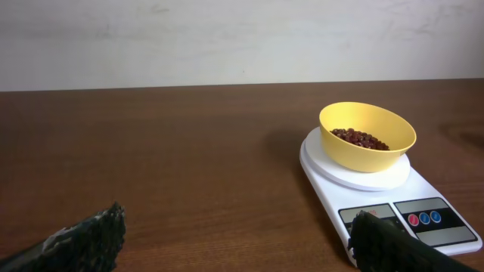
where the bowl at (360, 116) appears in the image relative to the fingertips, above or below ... above
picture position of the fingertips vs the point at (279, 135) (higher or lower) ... lower
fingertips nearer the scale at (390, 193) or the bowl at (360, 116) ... the scale
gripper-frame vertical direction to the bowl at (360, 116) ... down
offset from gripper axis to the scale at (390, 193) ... right: 18.5 cm, then down: 12.5 cm
